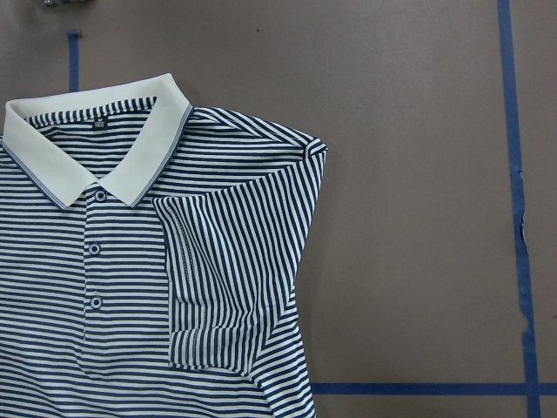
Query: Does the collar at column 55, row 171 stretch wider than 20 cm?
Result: no
